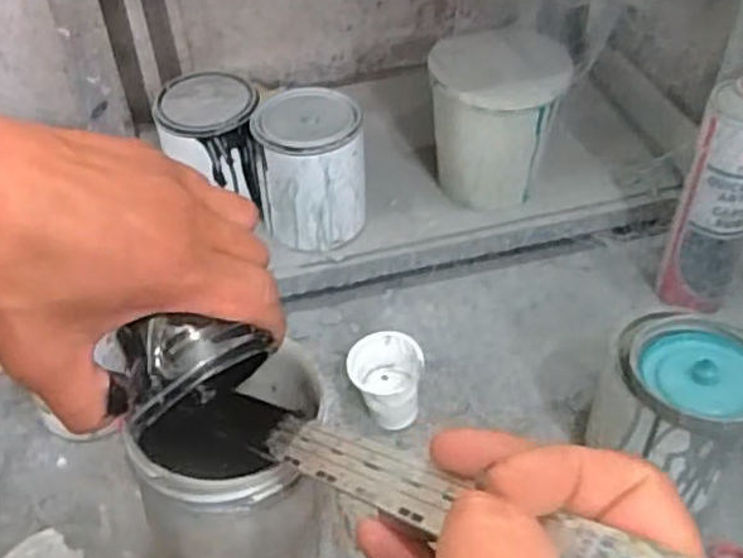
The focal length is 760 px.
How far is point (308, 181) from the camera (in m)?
0.722
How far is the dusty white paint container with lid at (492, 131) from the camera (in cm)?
79.3
